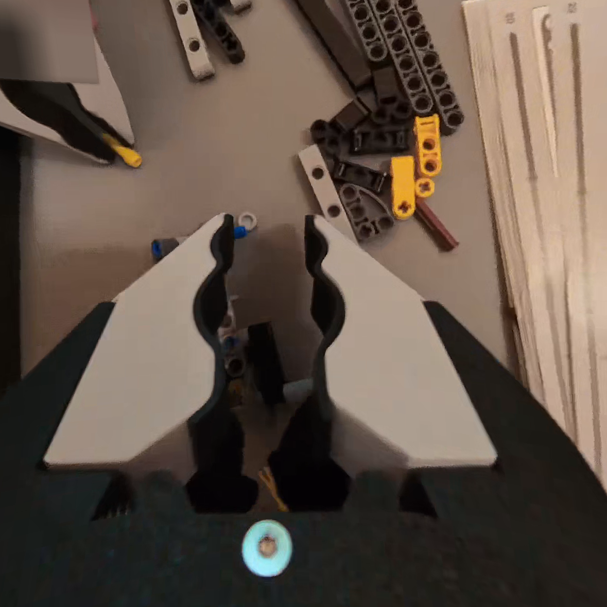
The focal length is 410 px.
Q: So how far away from us is pixel 302,207 in this picture (centimeters)? No need to be exact. Tell me briefly.
A: About 17 centimetres.
Q: From where the camera stands, is pixel 273,425 or pixel 359,335 closer? Tell me briefly.
A: Pixel 359,335.
Q: Order pixel 509,150 and pixel 498,426 by distance to the camera: which is closest? Tell me briefly.
A: Pixel 498,426, it seems.
Q: Pixel 229,373 — depth (centimeters)? No need to be exact. Tell me briefly.
A: The depth is 15 centimetres.
Q: Calculate the distance from pixel 302,207 to pixel 229,373. [centimeters] No need to be exact. Tell me briefly.
A: I get 7 centimetres.
Q: What distance is pixel 376,89 from the camera at (centimeters)? No need to be exact. Tell me briefly.
A: Maybe 15 centimetres.
